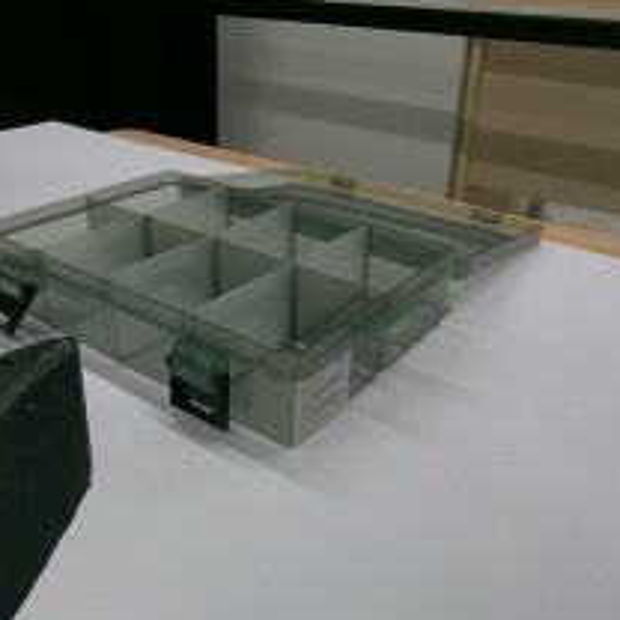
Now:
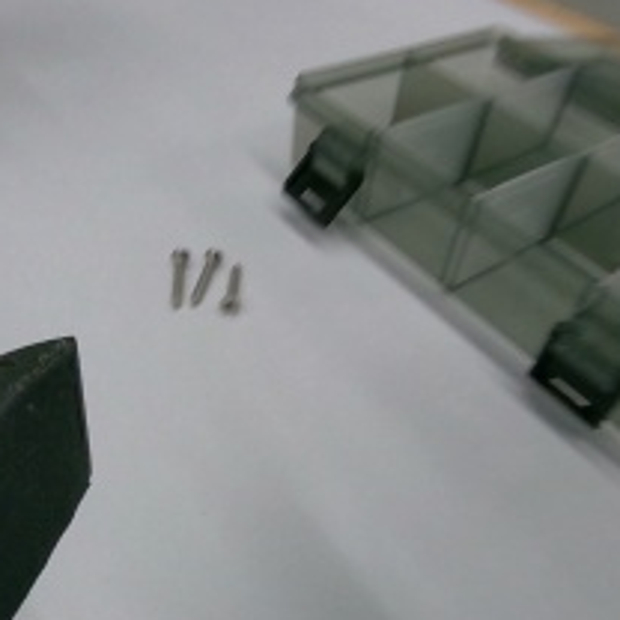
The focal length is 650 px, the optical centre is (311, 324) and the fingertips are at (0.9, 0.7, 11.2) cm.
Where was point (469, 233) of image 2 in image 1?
[112, 308]
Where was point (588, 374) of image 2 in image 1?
[202, 385]
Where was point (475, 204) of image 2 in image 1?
[106, 283]
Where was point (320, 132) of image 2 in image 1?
out of view
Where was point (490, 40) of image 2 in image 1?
[168, 181]
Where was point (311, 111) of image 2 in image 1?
out of view
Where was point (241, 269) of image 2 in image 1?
out of view
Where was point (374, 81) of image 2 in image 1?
[59, 222]
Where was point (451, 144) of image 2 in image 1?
[124, 255]
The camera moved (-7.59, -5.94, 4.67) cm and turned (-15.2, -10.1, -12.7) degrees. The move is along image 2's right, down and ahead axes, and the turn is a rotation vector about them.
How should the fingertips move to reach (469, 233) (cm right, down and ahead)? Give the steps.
Same point in image 1: (112, 308)
Lens distortion: small
Without the rotation = (112, 308) rotated by (15.2, 10.1, 12.7) degrees = (253, 103)
Disparity in x = 253 - 469 = -216 px
Pixels from centre = 253 - 311 = -58 px
Depth = (focal length * move right - pixels from centre * move ahead) / disparity = (650 * (-7.59) - (-58) * 4.67) / (-216) = (-4933.5 - (-270.86)) / (-216) = -4662.64 / (-216) = 21.6 cm
Right of the camera = (x - centre x) * depth / focal length = (469 - 311) * 21.6 / 650 = 5.3 cm
Down from the camera = (y - centre y) * depth / focal length = (233 - 324) * 21.6 / 650 = -3.0 cm
Offset = (right, down, depth) - fingertips = (5.3, -3.0, 21.6) - (0.9, 0.7, 11.2) = (4.4, -3.7, 10.4) cm
Between the fingers? no
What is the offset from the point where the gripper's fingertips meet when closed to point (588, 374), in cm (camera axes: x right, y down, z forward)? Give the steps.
Same point in image 1: (202, 385)
Lens distortion: small
Without the rotation = (202, 385) rotated by (15.2, 10.1, 12.7) degrees = (325, 200)
Disparity in x = 325 - 588 = -263 px
Pixels from centre = 325 - 311 = 14 px
Depth = (focal length * move right - pixels from centre * move ahead) / disparity = (650 * (-7.59) - 14 * 4.67) / (-263) = (-4933.5 - 65.38) / (-263) = -4998.88 / (-263) = 19.0 cm
Right of the camera = (x - centre x) * depth / focal length = (588 - 311) * 19.0 / 650 = 8.1 cm
Down from the camera = (y - centre y) * depth / focal length = (374 - 324) * 19.0 / 650 = 1.5 cm
Offset = (right, down, depth) - fingertips = (8.1, 1.5, 19.0) - (0.9, 0.7, 11.2) = (7.2, 0.8, 7.8) cm
Between the fingers? no
